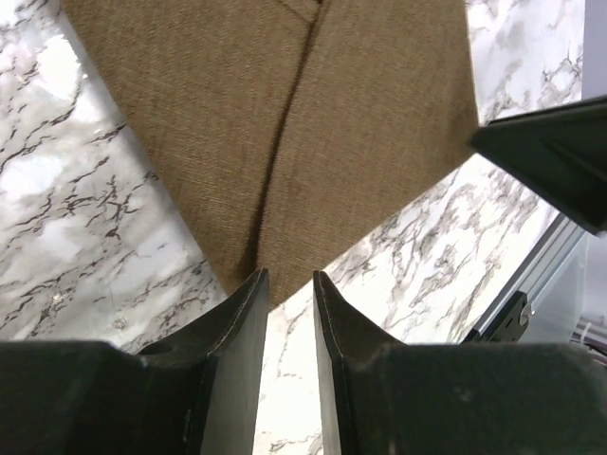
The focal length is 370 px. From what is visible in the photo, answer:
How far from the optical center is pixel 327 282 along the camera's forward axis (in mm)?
129

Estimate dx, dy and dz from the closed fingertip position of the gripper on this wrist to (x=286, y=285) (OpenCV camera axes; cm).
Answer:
(-0.3, 0.8, 3.3)

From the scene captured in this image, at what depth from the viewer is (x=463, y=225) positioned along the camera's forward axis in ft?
1.081

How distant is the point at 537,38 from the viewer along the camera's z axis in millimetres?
325

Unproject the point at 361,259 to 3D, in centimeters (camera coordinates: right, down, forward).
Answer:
(3.8, 1.9, 25.7)

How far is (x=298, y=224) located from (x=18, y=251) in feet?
0.371

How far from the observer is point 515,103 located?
332mm

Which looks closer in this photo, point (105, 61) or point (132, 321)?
point (105, 61)

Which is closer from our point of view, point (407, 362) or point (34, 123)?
point (407, 362)

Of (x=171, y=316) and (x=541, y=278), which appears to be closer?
(x=171, y=316)

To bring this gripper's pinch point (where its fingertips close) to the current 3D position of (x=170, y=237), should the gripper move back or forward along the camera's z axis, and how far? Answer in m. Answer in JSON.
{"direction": "forward", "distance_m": 0.020}

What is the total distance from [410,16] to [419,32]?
1.0 cm

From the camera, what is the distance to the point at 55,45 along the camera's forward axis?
4.99 inches

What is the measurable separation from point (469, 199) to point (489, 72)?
10.4 cm

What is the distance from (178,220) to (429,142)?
0.152 meters

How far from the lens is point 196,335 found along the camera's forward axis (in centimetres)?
8.3

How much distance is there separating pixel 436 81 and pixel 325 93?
7.7 cm

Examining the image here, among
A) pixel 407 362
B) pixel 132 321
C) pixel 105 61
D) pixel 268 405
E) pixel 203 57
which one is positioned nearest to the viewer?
pixel 407 362

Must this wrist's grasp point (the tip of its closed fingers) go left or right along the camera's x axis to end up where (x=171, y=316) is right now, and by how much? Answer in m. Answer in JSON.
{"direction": "left", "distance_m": 0.059}

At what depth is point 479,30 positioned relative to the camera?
0.889ft

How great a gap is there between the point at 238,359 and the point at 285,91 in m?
0.131

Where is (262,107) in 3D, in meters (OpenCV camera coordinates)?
(-0.020, -0.057, 0.169)

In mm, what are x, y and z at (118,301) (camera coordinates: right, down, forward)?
(-83, 31, 162)

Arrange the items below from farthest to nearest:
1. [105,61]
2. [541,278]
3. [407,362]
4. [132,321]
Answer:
[541,278] > [132,321] > [105,61] > [407,362]

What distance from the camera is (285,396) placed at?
0.806 ft

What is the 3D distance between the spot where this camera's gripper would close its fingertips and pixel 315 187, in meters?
0.057

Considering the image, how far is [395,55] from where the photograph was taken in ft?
0.655
